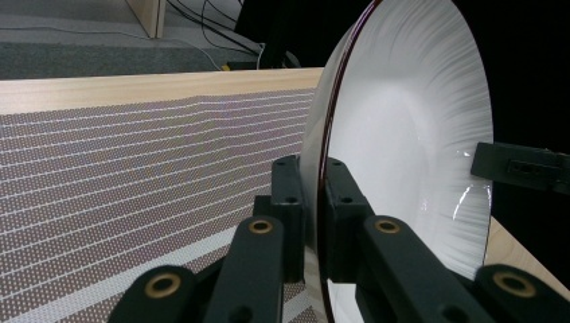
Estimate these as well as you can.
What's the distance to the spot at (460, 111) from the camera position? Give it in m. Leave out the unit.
0.193
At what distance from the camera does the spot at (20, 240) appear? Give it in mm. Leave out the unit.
174
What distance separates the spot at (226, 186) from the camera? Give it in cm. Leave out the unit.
25.8
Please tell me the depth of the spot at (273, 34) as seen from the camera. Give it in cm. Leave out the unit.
146.6
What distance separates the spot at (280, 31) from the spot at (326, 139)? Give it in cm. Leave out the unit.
148.9
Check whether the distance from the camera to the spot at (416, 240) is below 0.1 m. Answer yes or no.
Yes.
